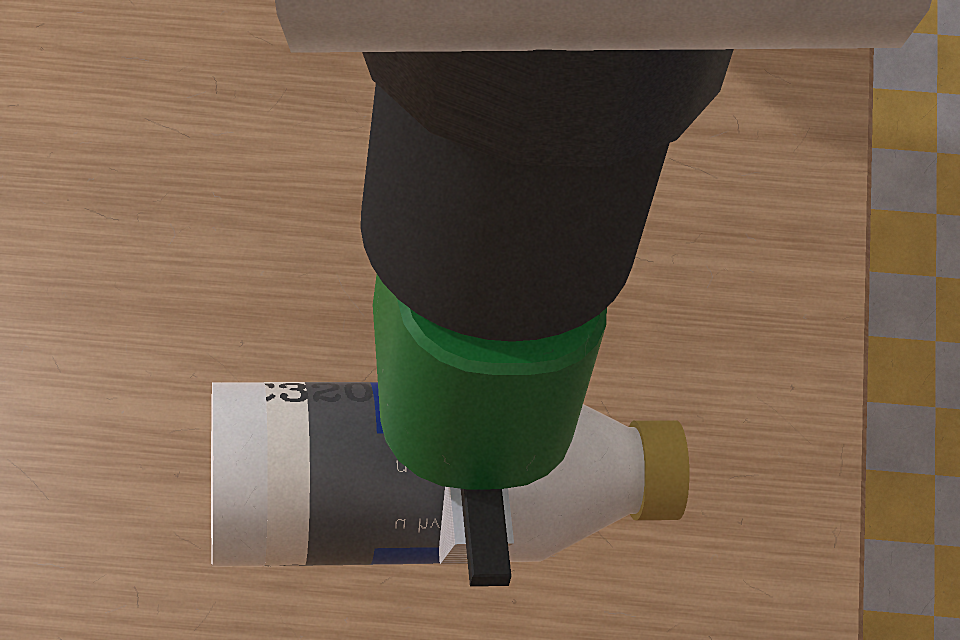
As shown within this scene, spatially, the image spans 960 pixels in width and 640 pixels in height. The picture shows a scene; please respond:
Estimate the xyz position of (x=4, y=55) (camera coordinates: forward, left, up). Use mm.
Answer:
(755, 187, 104)

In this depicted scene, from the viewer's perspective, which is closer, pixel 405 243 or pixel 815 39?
pixel 815 39

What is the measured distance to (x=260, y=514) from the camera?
1.753ft

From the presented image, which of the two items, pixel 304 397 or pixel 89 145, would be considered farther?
pixel 89 145

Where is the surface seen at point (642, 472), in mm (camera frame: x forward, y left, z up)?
(563, -48, -45)

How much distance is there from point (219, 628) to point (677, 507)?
0.192m

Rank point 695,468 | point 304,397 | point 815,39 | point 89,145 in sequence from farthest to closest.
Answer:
point 89,145 → point 695,468 → point 304,397 → point 815,39

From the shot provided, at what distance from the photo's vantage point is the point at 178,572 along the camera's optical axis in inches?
26.82

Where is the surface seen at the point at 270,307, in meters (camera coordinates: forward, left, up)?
(0.716, 0.078, 0.005)

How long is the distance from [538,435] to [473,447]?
0.65 inches

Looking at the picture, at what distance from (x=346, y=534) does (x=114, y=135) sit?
0.859 feet

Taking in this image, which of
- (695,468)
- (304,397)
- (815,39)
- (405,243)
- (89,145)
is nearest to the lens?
(815,39)

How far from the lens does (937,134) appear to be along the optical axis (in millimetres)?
1578

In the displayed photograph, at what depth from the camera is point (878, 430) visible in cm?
148.9

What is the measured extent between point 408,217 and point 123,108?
339 mm

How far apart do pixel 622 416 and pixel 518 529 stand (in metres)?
0.159

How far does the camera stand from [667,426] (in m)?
0.571

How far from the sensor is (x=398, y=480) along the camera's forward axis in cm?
53.8

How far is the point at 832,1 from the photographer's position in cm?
34.3

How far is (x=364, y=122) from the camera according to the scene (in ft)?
2.438

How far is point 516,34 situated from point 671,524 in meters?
0.356

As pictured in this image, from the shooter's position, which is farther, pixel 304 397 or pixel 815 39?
pixel 304 397

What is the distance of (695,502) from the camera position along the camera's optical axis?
68.8cm
